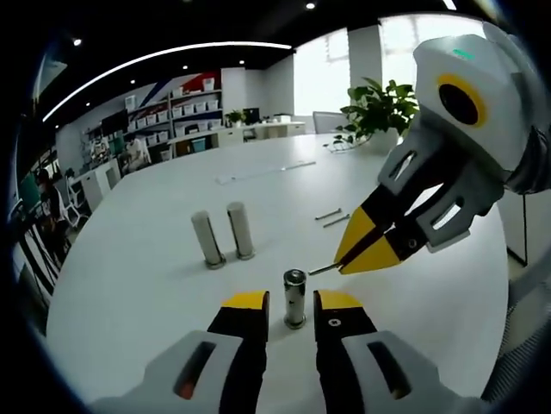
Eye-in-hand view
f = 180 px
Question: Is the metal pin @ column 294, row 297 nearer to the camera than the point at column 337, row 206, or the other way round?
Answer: the metal pin @ column 294, row 297

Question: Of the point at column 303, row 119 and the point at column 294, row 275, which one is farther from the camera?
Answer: the point at column 303, row 119

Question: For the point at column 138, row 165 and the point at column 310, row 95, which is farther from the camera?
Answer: the point at column 310, row 95

